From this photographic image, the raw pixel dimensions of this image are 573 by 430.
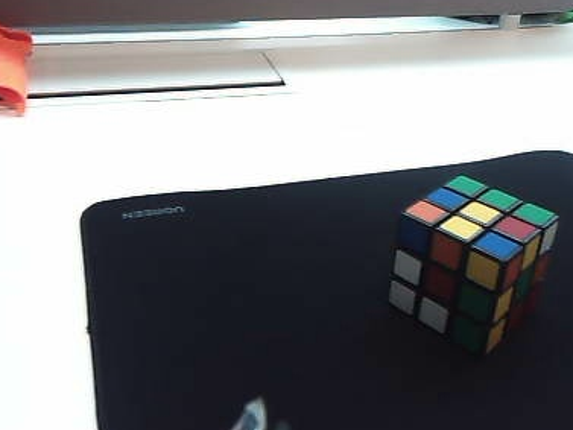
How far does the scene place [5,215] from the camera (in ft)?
1.379

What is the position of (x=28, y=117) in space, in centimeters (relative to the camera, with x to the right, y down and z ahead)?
(-19.5, -7.4, 53.5)

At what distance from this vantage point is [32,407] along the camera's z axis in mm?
300

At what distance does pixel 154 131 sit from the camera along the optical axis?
524 mm

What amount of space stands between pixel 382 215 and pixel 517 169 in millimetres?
128

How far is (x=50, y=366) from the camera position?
1.048 ft

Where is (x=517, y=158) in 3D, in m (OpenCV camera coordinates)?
(0.173, -0.042, 0.507)

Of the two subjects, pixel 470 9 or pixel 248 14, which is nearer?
pixel 248 14

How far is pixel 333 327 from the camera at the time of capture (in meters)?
0.341

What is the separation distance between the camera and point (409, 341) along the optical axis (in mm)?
336

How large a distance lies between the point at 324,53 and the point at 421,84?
0.372 ft

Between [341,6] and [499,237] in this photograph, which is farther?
[341,6]

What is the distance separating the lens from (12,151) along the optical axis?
1.602ft

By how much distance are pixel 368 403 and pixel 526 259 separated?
9.9 cm

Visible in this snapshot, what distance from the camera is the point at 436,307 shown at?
334 mm

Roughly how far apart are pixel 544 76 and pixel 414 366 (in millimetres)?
449

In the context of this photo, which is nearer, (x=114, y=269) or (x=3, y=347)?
(x=3, y=347)

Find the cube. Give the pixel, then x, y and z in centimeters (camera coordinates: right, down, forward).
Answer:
(473, 262), at (8.4, 2.1, 30.8)
